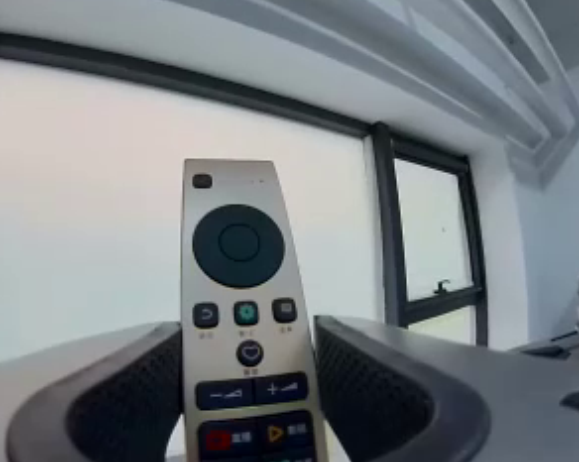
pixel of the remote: [250, 365]
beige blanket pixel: beige blanket not visible
